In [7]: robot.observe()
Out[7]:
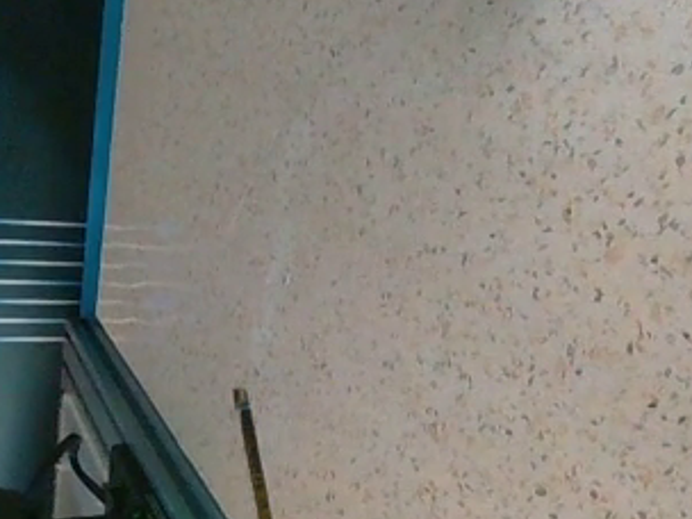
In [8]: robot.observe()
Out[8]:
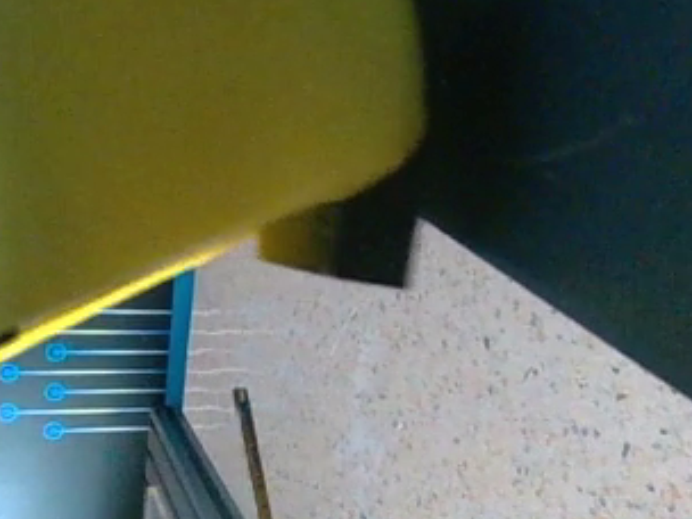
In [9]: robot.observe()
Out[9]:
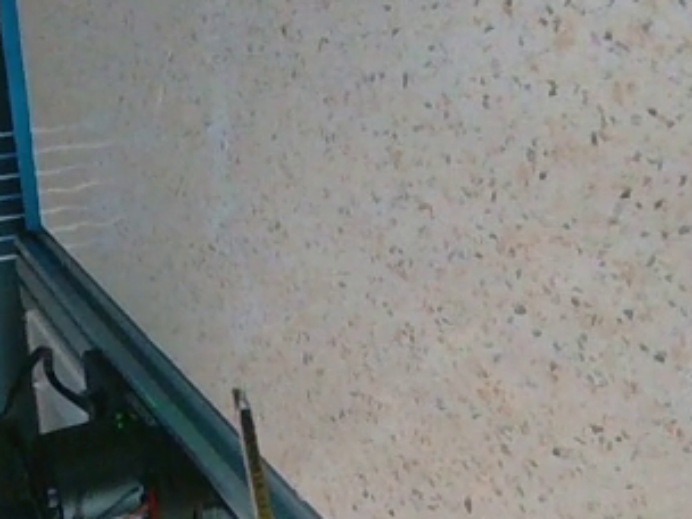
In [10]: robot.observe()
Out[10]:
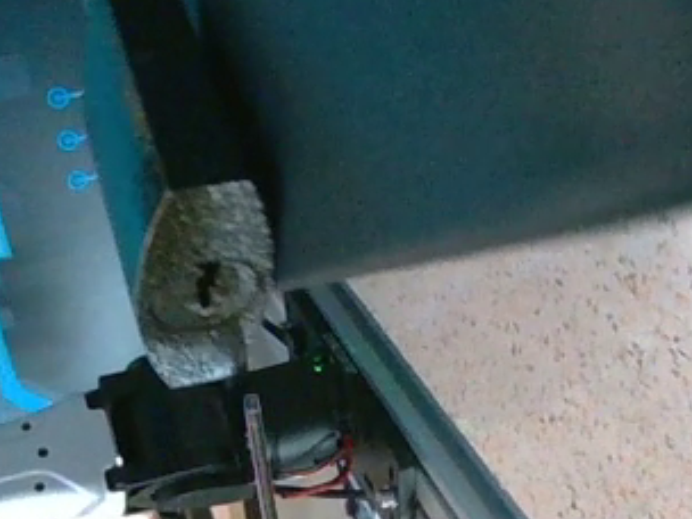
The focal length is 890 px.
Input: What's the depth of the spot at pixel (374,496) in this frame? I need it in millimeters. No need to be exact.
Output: 509 mm.
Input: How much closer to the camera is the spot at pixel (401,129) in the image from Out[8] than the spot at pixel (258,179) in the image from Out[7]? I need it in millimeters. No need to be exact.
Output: 359 mm.
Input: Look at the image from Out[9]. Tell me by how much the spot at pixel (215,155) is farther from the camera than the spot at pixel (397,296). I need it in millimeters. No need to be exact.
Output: 100 mm.
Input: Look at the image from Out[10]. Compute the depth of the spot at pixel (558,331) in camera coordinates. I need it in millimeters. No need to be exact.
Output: 292 mm.
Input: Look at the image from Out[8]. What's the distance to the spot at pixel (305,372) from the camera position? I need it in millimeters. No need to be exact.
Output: 456 mm.
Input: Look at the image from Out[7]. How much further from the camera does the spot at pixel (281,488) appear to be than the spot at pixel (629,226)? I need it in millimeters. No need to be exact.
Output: 175 mm.
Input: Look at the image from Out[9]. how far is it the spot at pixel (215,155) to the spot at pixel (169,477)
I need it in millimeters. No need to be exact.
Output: 206 mm.
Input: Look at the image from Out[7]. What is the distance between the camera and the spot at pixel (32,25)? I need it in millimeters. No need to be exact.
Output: 732 mm.
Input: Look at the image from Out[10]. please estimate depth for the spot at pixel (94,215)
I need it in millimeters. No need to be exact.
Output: 784 mm.
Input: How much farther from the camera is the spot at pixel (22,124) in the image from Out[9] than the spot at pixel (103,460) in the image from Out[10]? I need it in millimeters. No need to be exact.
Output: 272 mm.
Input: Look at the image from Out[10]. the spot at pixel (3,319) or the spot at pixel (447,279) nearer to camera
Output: The spot at pixel (447,279).
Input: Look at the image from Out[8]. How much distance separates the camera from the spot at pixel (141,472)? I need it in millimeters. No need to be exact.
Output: 803 mm.
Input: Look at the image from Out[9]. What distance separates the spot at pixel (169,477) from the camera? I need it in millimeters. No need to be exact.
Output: 501 mm.
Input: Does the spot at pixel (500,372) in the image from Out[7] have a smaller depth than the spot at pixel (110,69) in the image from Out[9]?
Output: Yes.
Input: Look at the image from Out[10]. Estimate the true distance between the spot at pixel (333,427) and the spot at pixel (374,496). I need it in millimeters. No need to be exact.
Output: 48 mm.
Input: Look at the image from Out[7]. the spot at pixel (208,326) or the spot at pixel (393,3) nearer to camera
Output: The spot at pixel (393,3).
